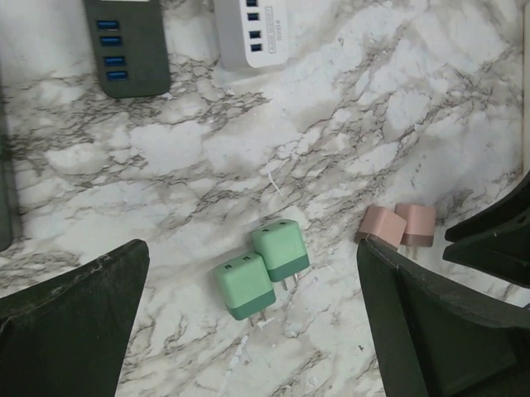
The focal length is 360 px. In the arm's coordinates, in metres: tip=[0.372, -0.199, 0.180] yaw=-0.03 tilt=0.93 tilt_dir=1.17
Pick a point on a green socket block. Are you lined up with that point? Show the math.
Green socket block: pixel (240, 275)
Going straight down, the gripper lands at: (174, 220)
Gap right in the picture ≈ 0.049 m
Gap up in the picture ≈ -0.047 m
Picture right, in the arm's axes = (cos(yaw), sin(yaw)) = (cos(-0.03), sin(-0.03)) = (1.000, -0.030)
Picture up, in the arm's axes = (-sin(yaw), cos(yaw)) = (0.030, 1.000)
Move = gap right × picture right + gap up × picture up = 0.049 × (1.000, -0.030) + (-0.047) × (0.030, 1.000) = (0.048, -0.048) m
Target = tip + move = (0.372, -0.199) + (0.048, -0.048) = (0.420, -0.247) m
Distance to move = √(0.048² + (-0.048)²) = 0.068 m
Lined up (within 0.02 m)? 0.068 ≥ 0.02, so no
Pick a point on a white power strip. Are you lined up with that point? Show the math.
White power strip: pixel (252, 20)
Going straight down, the gripper lands at: (174, 220)
Gap right in the picture ≈ 0.049 m
Gap up in the picture ≈ 0.154 m
Picture right, in the arm's axes = (cos(yaw), sin(yaw)) = (cos(-0.03), sin(-0.03)) = (1.000, -0.030)
Picture up, in the arm's axes = (-sin(yaw), cos(yaw)) = (0.030, 1.000)
Move = gap right × picture right + gap up × picture up = 0.049 × (1.000, -0.030) + 0.154 × (0.030, 1.000) = (0.054, 0.153) m
Target = tip + move = (0.372, -0.199) + (0.054, 0.153) = (0.426, -0.046) m
Distance to move = √(0.054² + 0.153²) = 0.162 m
Lined up (within 0.02 m)? 0.162 ≥ 0.02, so no
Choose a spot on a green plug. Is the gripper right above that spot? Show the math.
Green plug: pixel (279, 243)
Going straight down, the gripper lands at: (174, 220)
Gap right in the picture ≈ 0.085 m
Gap up in the picture ≈ -0.022 m
Picture right, in the arm's axes = (cos(yaw), sin(yaw)) = (cos(-0.03), sin(-0.03)) = (1.000, -0.030)
Picture up, in the arm's axes = (-sin(yaw), cos(yaw)) = (0.030, 1.000)
Move = gap right × picture right + gap up × picture up = 0.085 × (1.000, -0.030) + (-0.022) × (0.030, 1.000) = (0.084, -0.025) m
Target = tip + move = (0.372, -0.199) + (0.084, -0.025) = (0.456, -0.224) m
Distance to move = √(0.084² + (-0.025)²) = 0.088 m
Lined up (within 0.02 m)? 0.088 ≥ 0.02, so no
